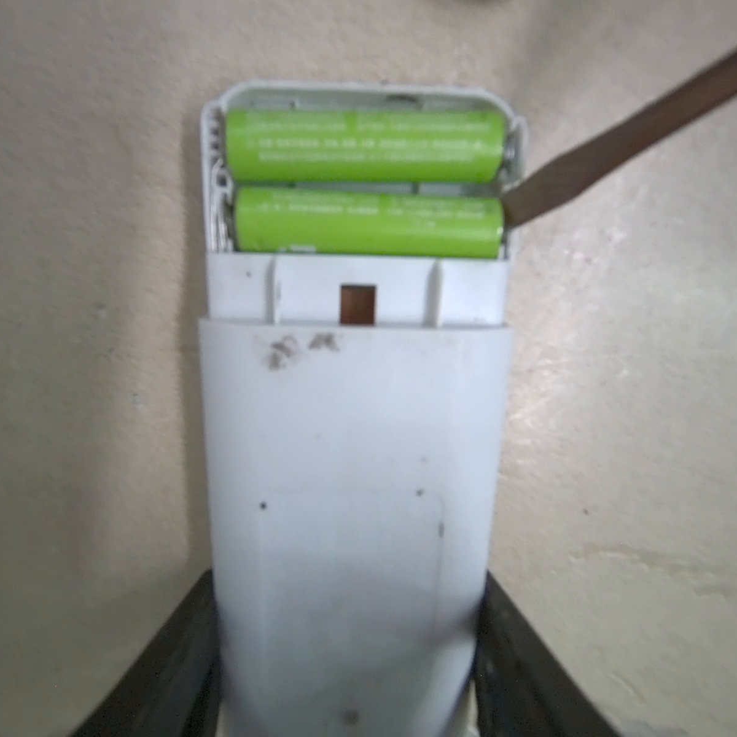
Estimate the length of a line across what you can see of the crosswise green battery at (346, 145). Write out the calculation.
Physical span ≈ 4.4 cm
Endpoints: (225, 145), (504, 146)
Span in the image = sqrt((504 - 225)^2 + (146 - 145)^2) = 279 px
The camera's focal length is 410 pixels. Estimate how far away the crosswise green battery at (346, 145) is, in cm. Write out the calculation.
Distance from the camera = focal length * physical span / span in the image = 410 * 4.4 / 279 = 6.5 cm
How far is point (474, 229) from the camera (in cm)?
6.4
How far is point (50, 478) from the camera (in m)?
0.088
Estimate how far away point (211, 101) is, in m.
0.071
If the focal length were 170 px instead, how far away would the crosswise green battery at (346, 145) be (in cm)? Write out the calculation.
Distance from the camera = focal length * physical span / span in the image = 170 * 4.4 / 279 = 2.7 cm
